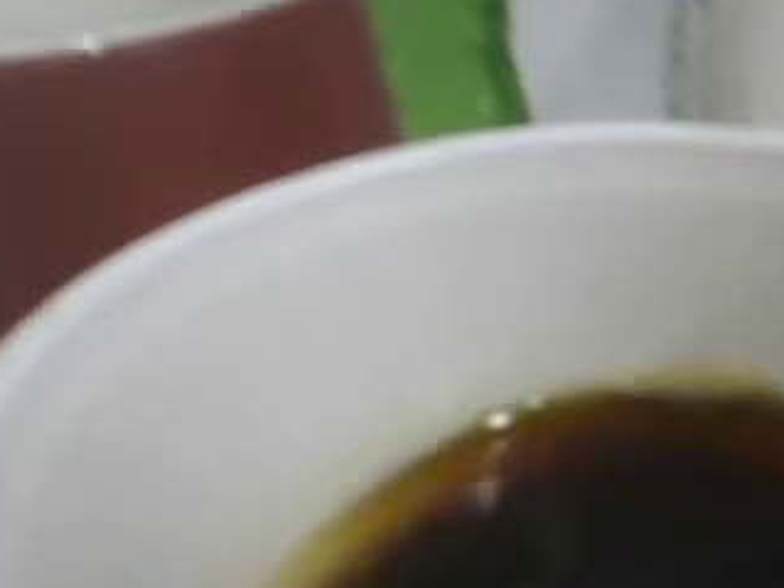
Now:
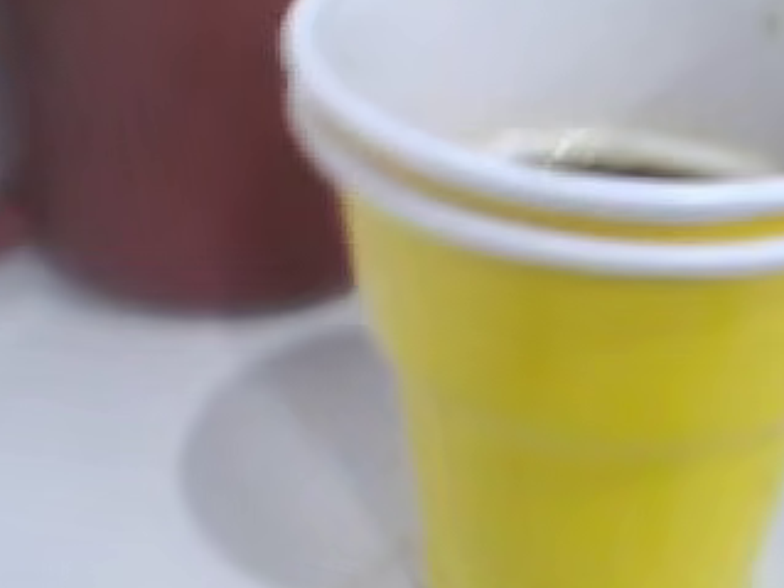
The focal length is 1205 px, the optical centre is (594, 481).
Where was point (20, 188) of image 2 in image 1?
out of view
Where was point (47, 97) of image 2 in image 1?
out of view
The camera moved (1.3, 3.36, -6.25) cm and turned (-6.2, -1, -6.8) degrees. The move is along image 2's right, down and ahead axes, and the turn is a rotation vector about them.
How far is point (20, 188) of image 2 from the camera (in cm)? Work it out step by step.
Match in image 1: out of view, so can't triangulate
Depth by eye ≈ 20.2 cm
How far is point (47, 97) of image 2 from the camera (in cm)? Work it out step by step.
Match in image 1: out of view, so can't triangulate
Depth by eye ≈ 18.8 cm
